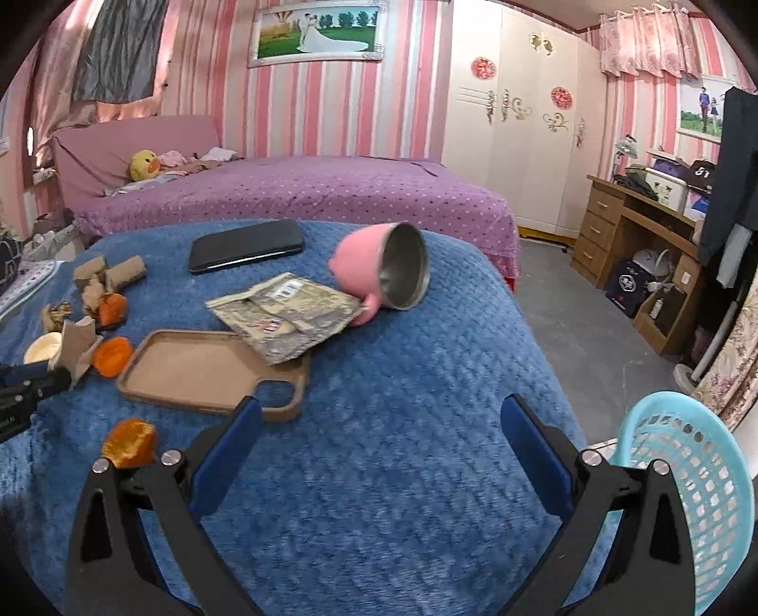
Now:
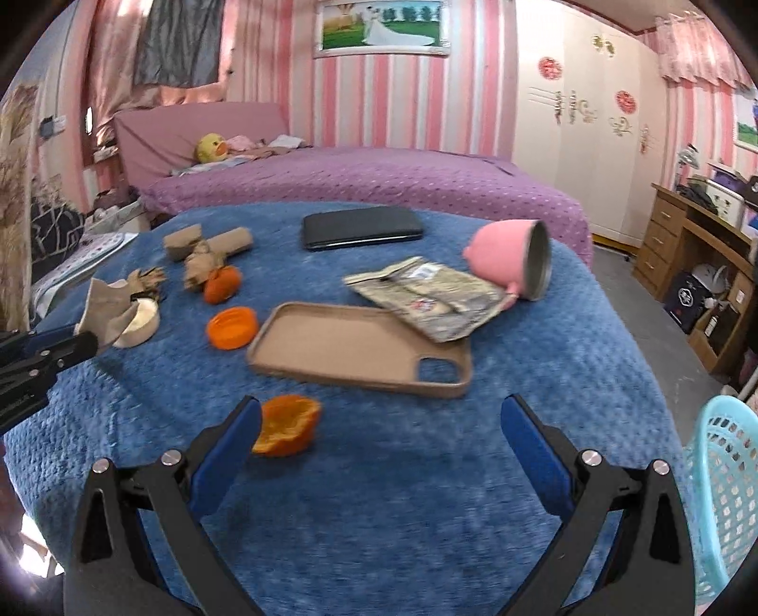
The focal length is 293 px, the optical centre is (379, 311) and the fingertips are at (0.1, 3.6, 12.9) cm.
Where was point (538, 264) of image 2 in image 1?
[413, 269]
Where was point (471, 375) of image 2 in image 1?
[299, 398]
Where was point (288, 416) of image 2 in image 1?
[130, 437]
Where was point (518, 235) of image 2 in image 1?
[373, 242]
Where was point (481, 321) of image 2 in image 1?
[320, 340]
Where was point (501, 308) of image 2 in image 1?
[347, 324]
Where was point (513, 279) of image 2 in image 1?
[370, 290]
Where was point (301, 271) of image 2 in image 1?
[180, 296]
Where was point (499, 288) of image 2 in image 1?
[356, 301]
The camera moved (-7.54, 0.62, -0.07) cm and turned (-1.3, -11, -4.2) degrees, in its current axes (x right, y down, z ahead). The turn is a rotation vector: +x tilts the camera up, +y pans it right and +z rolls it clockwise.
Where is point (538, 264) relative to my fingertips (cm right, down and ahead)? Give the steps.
Match in image 1: (413, 269)
Lens distortion: too large to triangulate
Depth ≈ 27.1 cm
Right of the camera ≈ 16.6 cm
Down from the camera ≈ -4.9 cm
From the fingertips = (right, down, depth) − fingertips = (16.6, -4.9, 27.1) − (0.1, 3.6, 12.9) = (16.5, -8.5, 14.2) cm
Between the fingers? no
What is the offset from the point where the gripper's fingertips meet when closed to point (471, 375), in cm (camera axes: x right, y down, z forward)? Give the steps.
Match in image 1: (299, 398)
Lens distortion: too large to triangulate
Depth ≈ 17.2 cm
Right of the camera ≈ 5.6 cm
Down from the camera ≈ 4.0 cm
From the fingertips = (right, down, depth) − fingertips = (5.6, 4.0, 17.2) − (0.1, 3.6, 12.9) = (5.5, 0.4, 4.3) cm
Between the fingers? no
